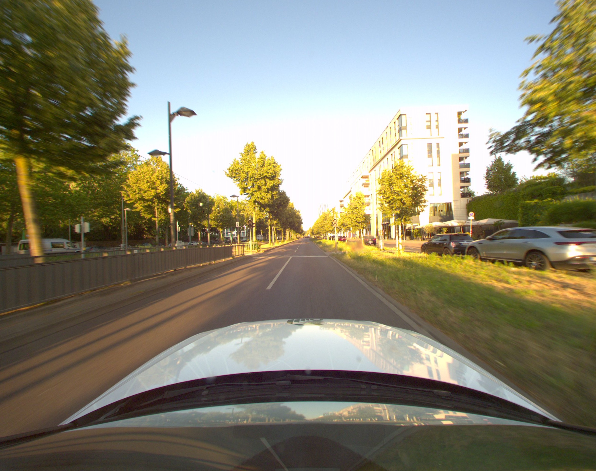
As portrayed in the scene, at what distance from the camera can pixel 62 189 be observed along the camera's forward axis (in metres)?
25.6

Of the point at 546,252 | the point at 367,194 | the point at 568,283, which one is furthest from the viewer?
the point at 367,194

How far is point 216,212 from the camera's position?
1706 inches

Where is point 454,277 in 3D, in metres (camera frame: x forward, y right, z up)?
(6.55, 4.46, -1.25)

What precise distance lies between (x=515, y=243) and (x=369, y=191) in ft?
194

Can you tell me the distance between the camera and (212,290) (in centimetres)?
659

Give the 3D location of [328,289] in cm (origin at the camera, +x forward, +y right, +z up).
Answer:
(636, 73, -155)

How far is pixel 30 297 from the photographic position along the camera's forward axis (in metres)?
3.96

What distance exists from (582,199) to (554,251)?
2148 centimetres

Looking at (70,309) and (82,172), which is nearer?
(70,309)

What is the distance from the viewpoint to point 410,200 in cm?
1353

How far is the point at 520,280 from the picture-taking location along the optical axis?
595 cm

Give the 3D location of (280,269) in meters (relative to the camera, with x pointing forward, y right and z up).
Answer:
(10.40, -1.02, -1.63)

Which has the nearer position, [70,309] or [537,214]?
[70,309]

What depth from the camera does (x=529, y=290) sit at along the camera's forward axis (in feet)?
15.6

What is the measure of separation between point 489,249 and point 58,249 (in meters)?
44.1

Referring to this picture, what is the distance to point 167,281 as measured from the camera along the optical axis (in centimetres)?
721

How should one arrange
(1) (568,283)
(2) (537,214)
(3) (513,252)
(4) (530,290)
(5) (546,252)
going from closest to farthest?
(4) (530,290)
(1) (568,283)
(5) (546,252)
(3) (513,252)
(2) (537,214)

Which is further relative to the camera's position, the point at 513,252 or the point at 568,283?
the point at 513,252

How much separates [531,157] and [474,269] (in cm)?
374

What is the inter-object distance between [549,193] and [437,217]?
64.5 feet

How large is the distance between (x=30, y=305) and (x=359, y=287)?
23.0 ft

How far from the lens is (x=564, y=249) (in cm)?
704
